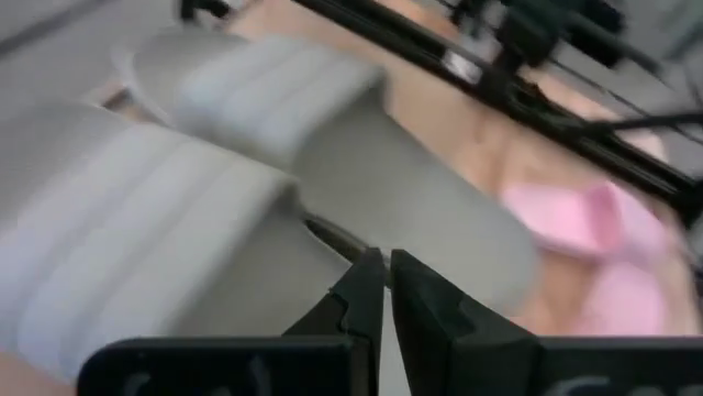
The point at x=454, y=136 has a depth from the camera of 51.3 centimetres.
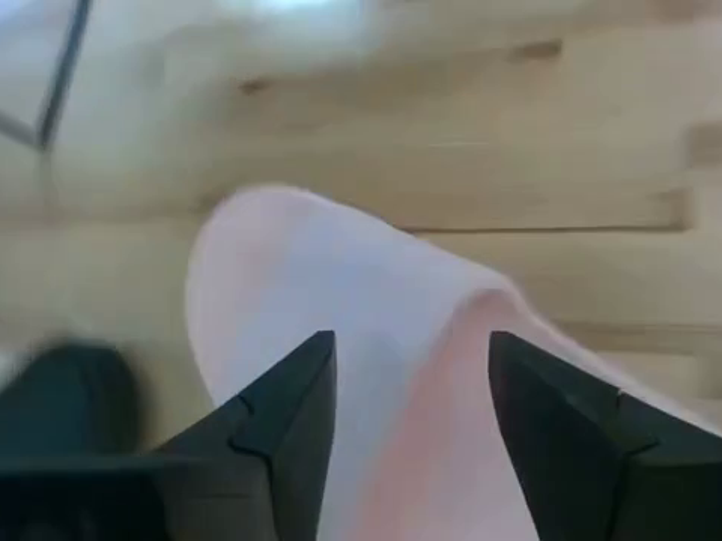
The point at x=683, y=298 has a depth from the camera of 16.5 centimetres.
